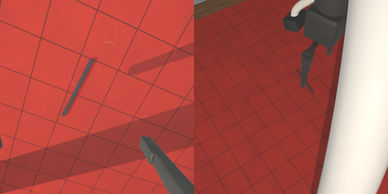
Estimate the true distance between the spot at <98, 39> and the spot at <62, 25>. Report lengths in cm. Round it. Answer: About 4 centimeters
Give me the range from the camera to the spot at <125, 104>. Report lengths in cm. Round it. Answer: About 15 centimeters
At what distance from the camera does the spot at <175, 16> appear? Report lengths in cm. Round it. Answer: About 12 centimeters
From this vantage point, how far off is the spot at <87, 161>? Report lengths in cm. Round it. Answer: About 17 centimeters
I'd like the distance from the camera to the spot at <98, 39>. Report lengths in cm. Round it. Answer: About 12 centimeters
